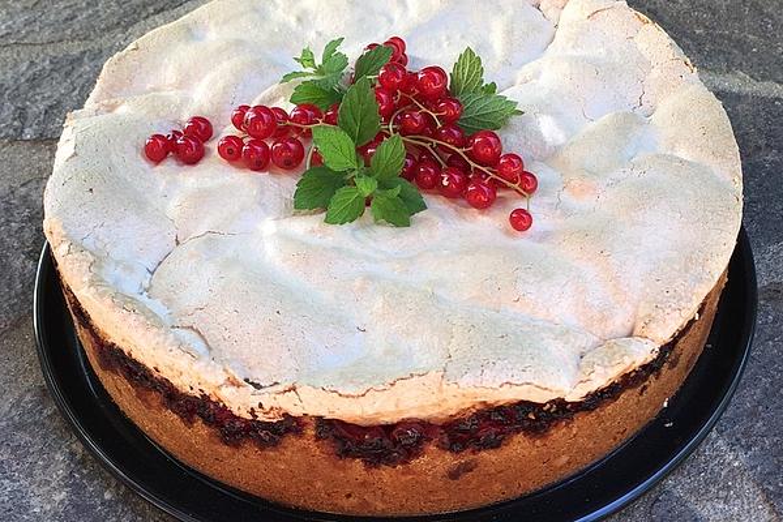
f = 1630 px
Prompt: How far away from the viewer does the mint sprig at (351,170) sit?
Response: 61.0 centimeters

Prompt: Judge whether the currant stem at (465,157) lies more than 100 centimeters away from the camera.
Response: No

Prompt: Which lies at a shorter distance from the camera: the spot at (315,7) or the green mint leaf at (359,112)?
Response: The green mint leaf at (359,112)

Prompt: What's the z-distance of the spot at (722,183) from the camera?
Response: 63.6 centimeters

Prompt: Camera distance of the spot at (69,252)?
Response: 60.6 centimeters

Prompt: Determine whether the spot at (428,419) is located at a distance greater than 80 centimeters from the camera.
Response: No

